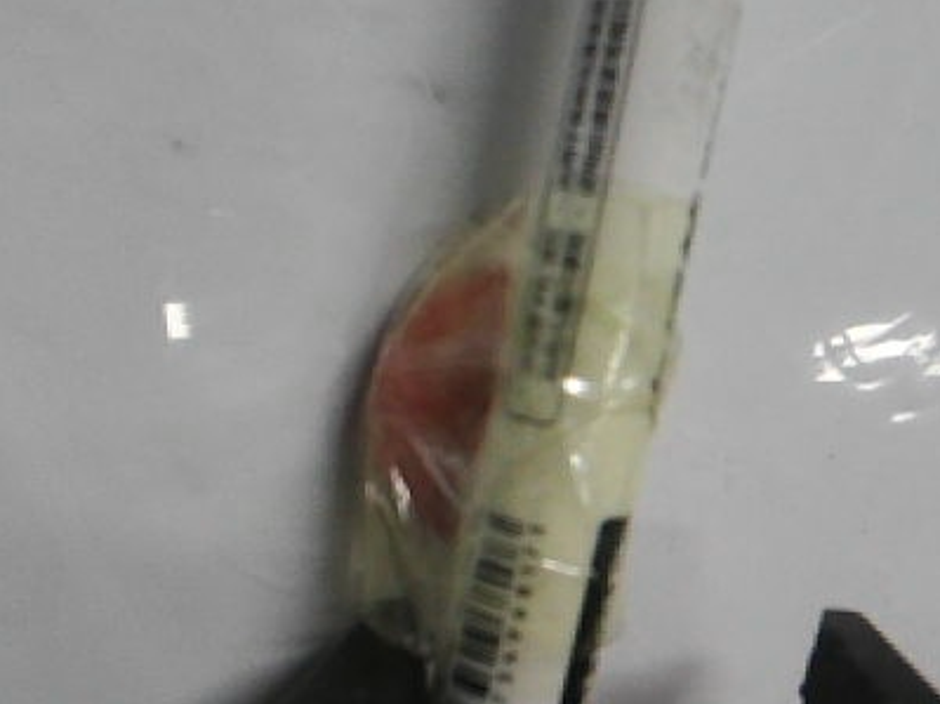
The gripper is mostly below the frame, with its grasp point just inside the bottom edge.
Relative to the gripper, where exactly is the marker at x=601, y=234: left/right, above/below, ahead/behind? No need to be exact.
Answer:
left 0.00 meters, up 0.05 meters and back 0.01 meters
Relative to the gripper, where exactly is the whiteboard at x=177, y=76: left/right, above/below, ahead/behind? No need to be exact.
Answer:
left 0.04 meters, up 0.06 meters and forward 0.01 meters
